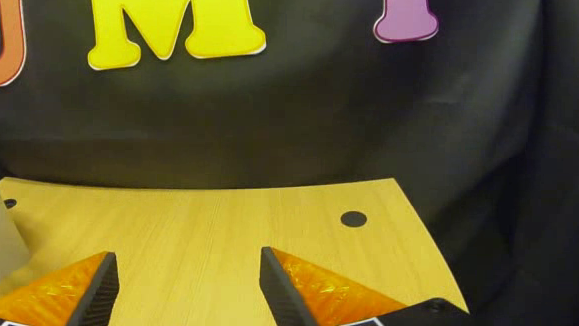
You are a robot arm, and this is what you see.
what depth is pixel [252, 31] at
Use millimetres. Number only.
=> 535
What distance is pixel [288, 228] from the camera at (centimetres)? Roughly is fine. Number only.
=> 65
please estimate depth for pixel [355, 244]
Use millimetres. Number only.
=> 602
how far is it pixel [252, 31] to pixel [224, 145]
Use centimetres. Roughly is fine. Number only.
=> 28
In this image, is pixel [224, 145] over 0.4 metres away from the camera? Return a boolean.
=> true
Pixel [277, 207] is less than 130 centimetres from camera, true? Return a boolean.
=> true
